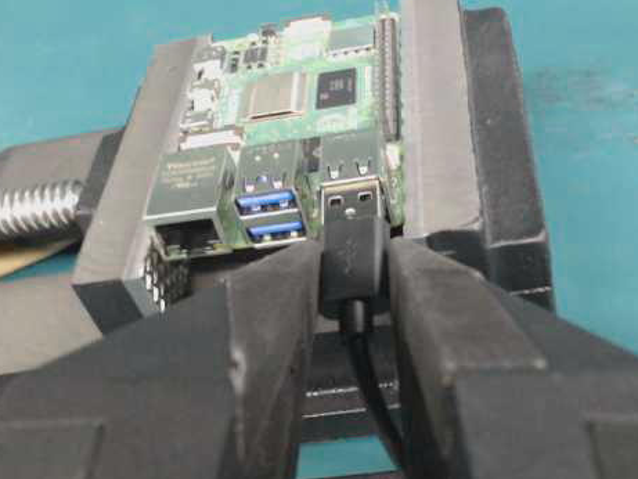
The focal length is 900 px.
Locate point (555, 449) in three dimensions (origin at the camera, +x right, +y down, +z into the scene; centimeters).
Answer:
(1.9, 1.7, 7.3)

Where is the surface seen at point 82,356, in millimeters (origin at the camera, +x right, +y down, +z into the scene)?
(-23, 11, 88)

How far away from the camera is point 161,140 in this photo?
230 mm

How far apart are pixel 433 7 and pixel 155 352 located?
0.593 ft

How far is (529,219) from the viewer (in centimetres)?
18.5

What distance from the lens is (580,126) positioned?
11.22 inches

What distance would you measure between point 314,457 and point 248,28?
9.42 inches

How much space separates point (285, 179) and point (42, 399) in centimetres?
10.8

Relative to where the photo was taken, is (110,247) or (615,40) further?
(615,40)

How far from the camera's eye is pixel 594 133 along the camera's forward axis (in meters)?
0.28

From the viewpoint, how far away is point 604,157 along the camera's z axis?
271mm

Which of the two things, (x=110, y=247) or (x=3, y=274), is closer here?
(x=110, y=247)

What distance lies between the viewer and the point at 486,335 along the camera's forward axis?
0.315ft

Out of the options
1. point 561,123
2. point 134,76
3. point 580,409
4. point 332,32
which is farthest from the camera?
point 134,76

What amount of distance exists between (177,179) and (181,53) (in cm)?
8.1

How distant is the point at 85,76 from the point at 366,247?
0.28 meters

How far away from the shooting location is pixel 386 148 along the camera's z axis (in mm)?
204

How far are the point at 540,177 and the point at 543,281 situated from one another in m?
0.09

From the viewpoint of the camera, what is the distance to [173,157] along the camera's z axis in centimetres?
20.1

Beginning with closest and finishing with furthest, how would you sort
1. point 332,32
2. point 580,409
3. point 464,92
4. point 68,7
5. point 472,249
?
point 580,409 < point 472,249 < point 464,92 < point 332,32 < point 68,7

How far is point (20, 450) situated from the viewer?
7.2cm

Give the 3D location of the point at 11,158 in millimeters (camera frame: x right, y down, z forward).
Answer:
(-101, -27, 300)

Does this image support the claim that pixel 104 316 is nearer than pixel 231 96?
Yes
